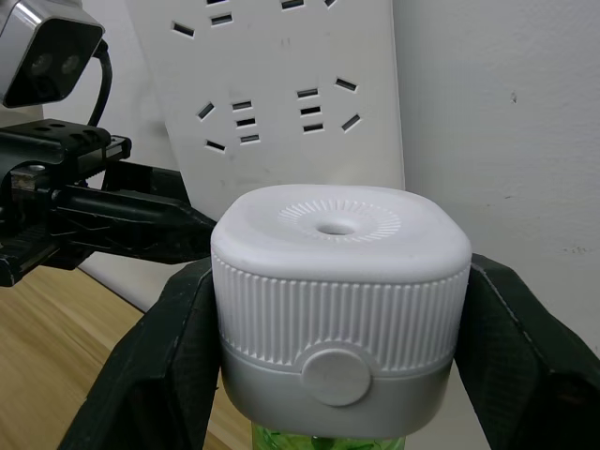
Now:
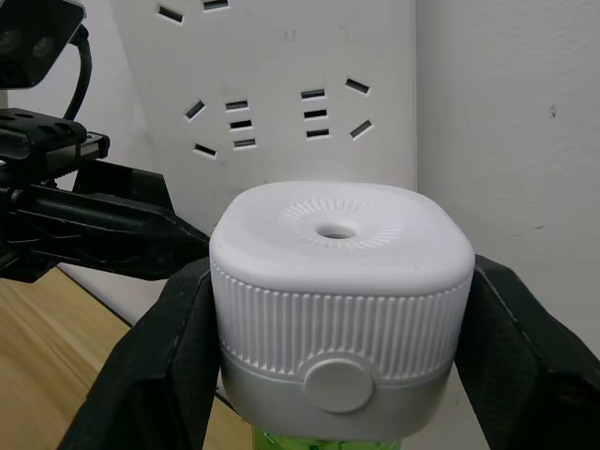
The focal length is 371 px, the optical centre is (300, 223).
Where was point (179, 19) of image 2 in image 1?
[191, 33]
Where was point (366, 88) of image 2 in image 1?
[353, 86]
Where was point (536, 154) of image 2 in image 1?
[501, 135]
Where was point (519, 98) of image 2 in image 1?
[484, 88]
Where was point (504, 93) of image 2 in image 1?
[472, 83]
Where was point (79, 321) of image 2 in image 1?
[93, 309]
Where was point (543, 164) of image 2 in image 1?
[507, 144]
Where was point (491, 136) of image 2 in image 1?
[463, 121]
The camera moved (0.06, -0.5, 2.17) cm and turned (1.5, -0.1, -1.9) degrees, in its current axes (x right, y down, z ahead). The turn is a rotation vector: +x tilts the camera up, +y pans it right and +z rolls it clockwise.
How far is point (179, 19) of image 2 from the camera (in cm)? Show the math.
Same point in image 1: (191, 33)
Lens distortion: small
With the camera's turn undone = (191, 33) rotated by (-1.5, 0.1, 1.9) degrees = (199, 42)
Shift in y = 42 - 19 = 23 px
Pixels from centre = 42 - 223 = -181 px
Depth = (focal length * move down - pixels from centre * move ahead) / shift = (371 * (-0.5) - (-181) * 2.17) / 23 = (-185.5 - (-392.77)) / 23 = 207.27 / 23 = 9.0 cm
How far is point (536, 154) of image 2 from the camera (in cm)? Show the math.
Same point in image 1: (501, 135)
Lens distortion: small
With the camera's turn undone = (501, 135) rotated by (-1.5, 0.1, 1.9) degrees = (503, 152)
Shift in x = 503 - 536 = -33 px
Pixels from centre = 503 - 300 = 203 px
Depth = (focal length * move right - pixels from centre * move ahead) / shift = (371 * 0.06 - 203 * 2.17) / (-33) = (22.26 - 440.51) / (-33) = -418.25 / (-33) = 12.7 cm
